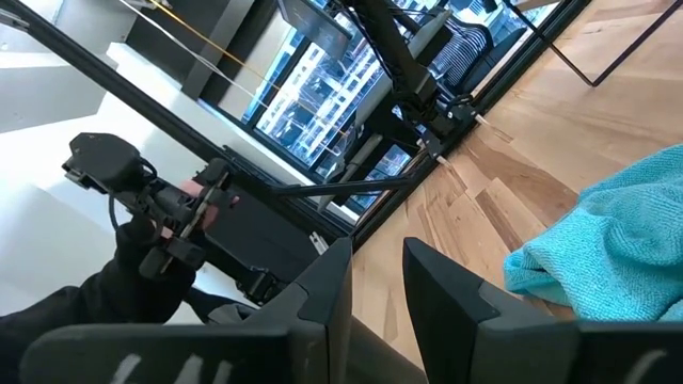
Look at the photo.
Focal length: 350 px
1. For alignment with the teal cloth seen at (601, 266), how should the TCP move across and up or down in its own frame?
Right 14.7 cm; down 6.2 cm.
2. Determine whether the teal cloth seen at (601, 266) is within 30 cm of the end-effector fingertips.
Yes.
